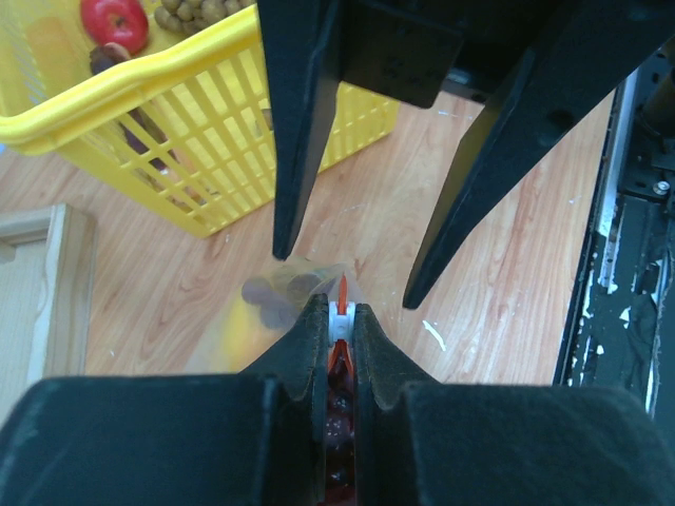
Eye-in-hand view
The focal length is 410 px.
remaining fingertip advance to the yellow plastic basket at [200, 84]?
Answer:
17 cm from the fingertips.
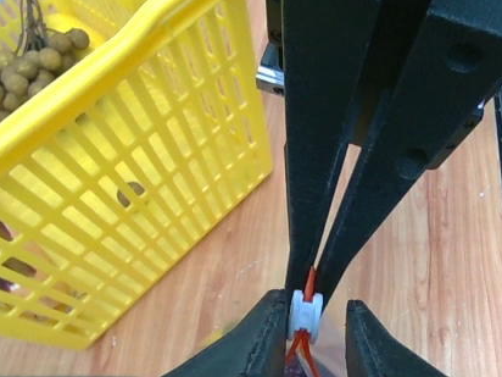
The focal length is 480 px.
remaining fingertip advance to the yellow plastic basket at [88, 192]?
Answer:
14 cm from the fingertips.
